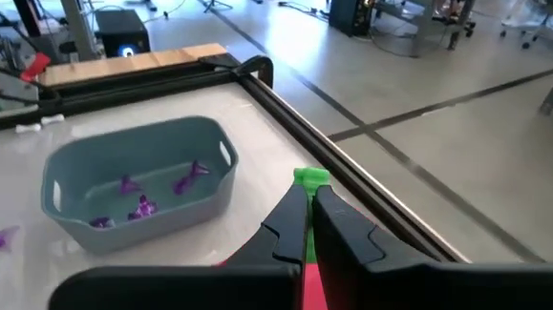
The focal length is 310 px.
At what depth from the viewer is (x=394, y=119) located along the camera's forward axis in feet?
6.749

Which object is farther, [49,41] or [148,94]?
[49,41]

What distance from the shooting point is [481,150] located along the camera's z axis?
182.8cm

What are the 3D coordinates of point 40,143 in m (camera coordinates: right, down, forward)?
(-0.287, -0.014, 0.383)

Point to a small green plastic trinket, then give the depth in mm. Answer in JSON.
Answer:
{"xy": [310, 179], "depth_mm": 112}

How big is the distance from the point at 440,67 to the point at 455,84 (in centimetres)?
34.0

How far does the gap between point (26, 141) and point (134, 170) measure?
0.167 metres

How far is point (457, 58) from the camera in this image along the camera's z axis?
2.939 m

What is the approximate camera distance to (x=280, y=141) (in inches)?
16.05

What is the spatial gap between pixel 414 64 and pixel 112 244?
3.024 metres

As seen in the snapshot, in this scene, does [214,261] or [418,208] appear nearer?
[214,261]

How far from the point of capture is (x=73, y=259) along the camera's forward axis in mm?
267

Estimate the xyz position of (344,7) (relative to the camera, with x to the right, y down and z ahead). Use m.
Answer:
(0.693, -1.508, 3.109)

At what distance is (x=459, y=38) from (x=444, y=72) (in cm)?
107.2

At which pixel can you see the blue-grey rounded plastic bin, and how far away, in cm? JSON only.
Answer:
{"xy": [135, 175], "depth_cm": 33.3}

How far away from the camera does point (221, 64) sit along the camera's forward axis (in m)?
0.532

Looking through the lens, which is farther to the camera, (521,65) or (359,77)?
(521,65)

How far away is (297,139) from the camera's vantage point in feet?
1.347

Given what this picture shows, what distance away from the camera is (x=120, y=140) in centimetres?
31.0
